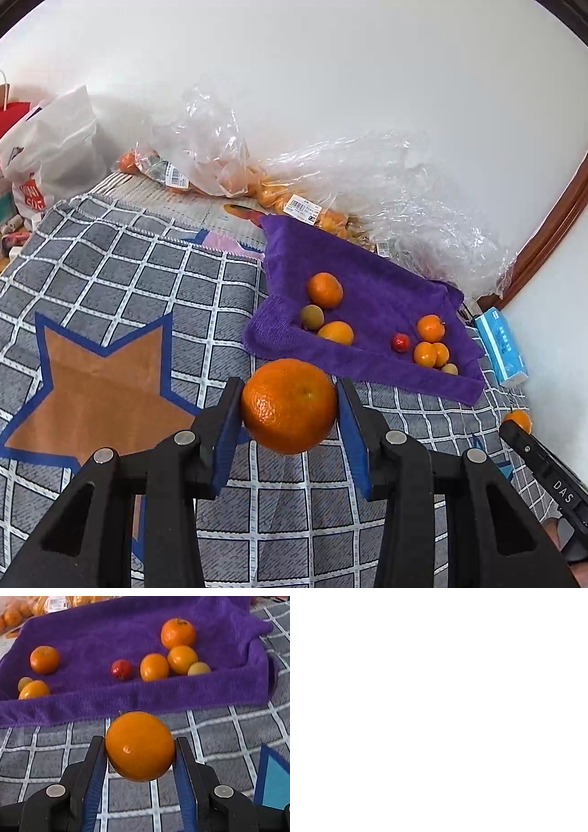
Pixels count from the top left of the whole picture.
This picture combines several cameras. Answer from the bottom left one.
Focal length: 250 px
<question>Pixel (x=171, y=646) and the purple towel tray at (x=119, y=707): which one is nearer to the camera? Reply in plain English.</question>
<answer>Closer: the purple towel tray at (x=119, y=707)</answer>
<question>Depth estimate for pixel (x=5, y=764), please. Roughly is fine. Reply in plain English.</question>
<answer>Looks like 24 centimeters.</answer>
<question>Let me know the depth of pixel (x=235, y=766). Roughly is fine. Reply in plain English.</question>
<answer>20 centimeters, roughly.</answer>
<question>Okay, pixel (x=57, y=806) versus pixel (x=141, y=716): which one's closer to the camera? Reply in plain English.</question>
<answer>Pixel (x=57, y=806) is nearer.</answer>
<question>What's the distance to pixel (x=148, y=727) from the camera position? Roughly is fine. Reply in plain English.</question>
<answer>It's roughly 11 centimeters from the lens.</answer>
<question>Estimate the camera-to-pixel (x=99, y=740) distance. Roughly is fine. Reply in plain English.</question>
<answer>Maybe 11 centimeters.</answer>
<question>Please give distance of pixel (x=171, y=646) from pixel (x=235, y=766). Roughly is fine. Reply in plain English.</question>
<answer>Looks like 16 centimeters.</answer>
